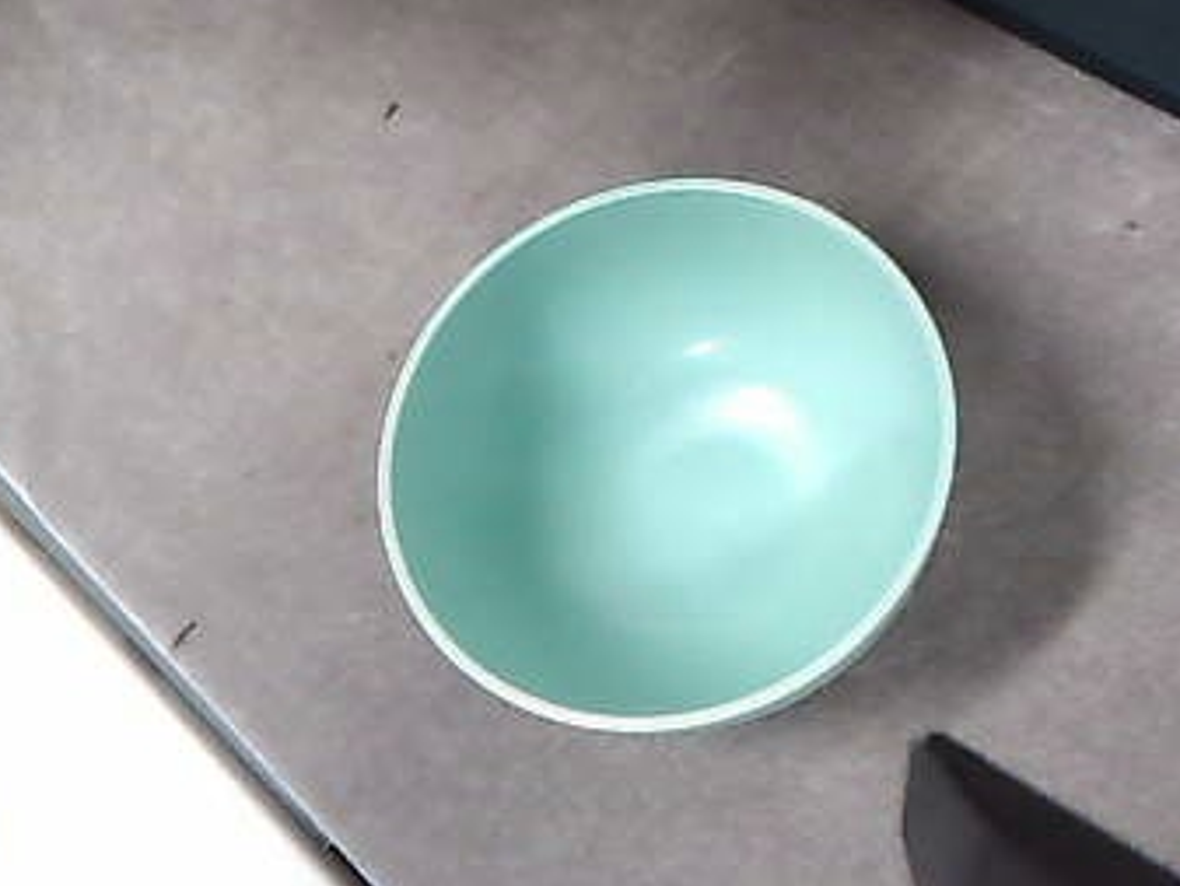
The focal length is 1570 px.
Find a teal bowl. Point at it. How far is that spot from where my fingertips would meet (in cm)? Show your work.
Where the fingertips would meet: at (443, 790), depth ≈ 12.3 cm
Teal bowl: at (670, 435), depth ≈ 37.4 cm
Ahead = object depth - fingertip depth = 37.4 - 12.3 = 25.1 cm
Right of the fingertips ≈ 5.6 cm
Down from the fingertips ≈ -2.4 cm
Total distance = √(ahead² + right² + down²) = √(25.1² + 5.6² + (-2.4)²) = 25.8 cm
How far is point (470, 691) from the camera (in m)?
0.376
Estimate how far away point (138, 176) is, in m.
0.478
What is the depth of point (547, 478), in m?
0.374
